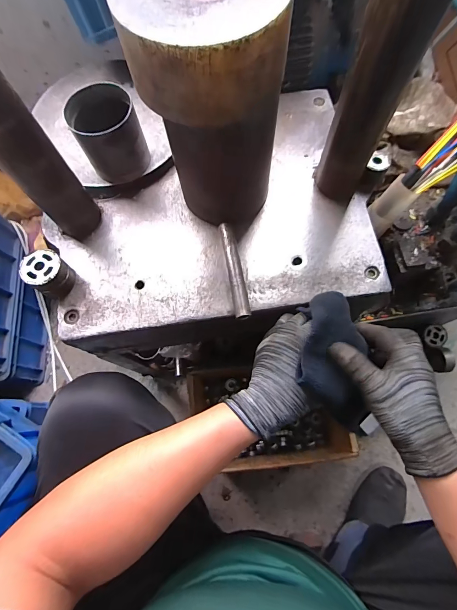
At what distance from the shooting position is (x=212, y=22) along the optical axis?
23.0 cm

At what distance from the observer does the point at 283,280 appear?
0.44 m

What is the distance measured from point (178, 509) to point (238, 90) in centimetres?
39.7

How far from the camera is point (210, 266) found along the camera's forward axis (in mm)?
450

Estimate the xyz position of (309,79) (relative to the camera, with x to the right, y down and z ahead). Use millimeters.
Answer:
(166, -461, 641)

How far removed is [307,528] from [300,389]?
1.829 ft

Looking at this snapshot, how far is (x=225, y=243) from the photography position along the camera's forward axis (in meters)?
0.44

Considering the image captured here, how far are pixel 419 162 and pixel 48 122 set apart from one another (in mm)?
596

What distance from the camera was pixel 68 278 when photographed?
435 mm

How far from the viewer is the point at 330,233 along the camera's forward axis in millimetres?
458

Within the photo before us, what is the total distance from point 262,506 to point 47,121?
881 millimetres

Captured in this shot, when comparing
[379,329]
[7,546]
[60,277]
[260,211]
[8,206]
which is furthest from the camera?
[8,206]

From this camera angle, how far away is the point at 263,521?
2.332ft

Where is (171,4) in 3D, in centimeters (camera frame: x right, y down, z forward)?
(-4.4, -22.9, 23.9)

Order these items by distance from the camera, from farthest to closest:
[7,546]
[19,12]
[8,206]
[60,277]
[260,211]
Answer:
[8,206] > [19,12] > [260,211] > [60,277] > [7,546]

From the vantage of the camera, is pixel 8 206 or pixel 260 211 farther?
pixel 8 206

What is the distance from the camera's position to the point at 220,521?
2.361ft

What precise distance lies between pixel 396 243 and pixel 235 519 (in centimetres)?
68.3

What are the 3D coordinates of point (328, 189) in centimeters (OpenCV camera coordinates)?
(14.9, -17.2, 46.6)

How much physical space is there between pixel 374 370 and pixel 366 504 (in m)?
0.54

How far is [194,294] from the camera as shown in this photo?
0.44 metres

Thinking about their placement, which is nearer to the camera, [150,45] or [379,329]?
[150,45]

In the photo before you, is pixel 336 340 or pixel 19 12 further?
pixel 19 12
